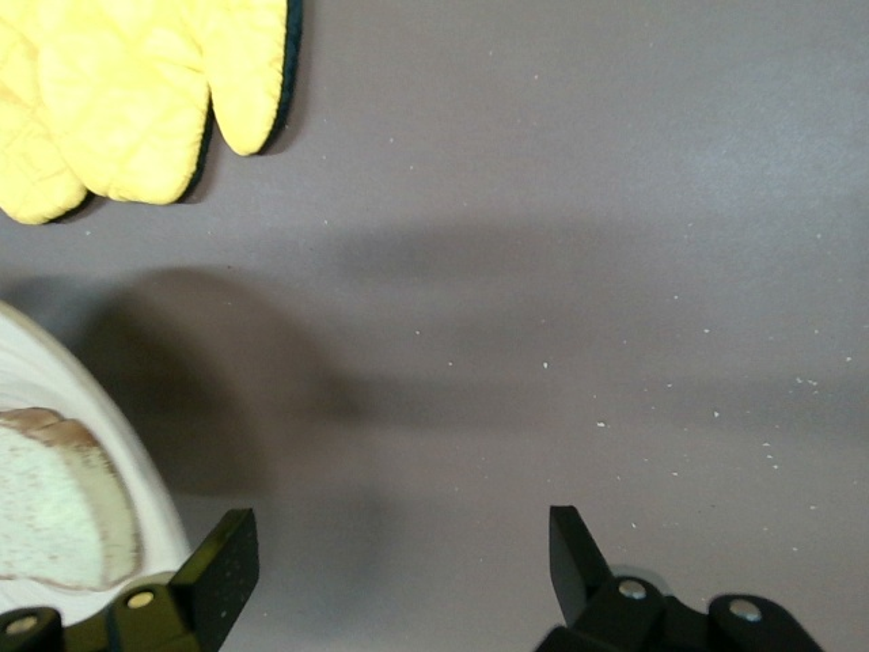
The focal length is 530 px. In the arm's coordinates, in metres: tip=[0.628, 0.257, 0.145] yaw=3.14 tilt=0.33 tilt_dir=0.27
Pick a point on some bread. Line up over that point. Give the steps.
Bread: at (68, 516)
Going straight down, the gripper lands at: (496, 381)
Offset right in the image ≈ -0.195 m
Offset up in the image ≈ -0.052 m
Image right, in the arm's axes = (cos(yaw), sin(yaw)) = (cos(3.14), sin(3.14)) = (-1.000, 0.002)
Image up, in the arm's axes = (-sin(yaw), cos(yaw)) = (-0.002, -1.000)
Move = offset right × image right + offset up × image up = -0.195 × (-1.000, 0.002) + (-0.052) × (-0.002, -1.000) = (0.195, 0.052) m
Goal = tip + move = (0.628, 0.257) + (0.195, 0.052) = (0.823, 0.309) m
Distance to move = √(0.195² + 0.052²) = 0.202 m
Lined up before moving (within 0.02 m)? 0.202 ≥ 0.02, so no
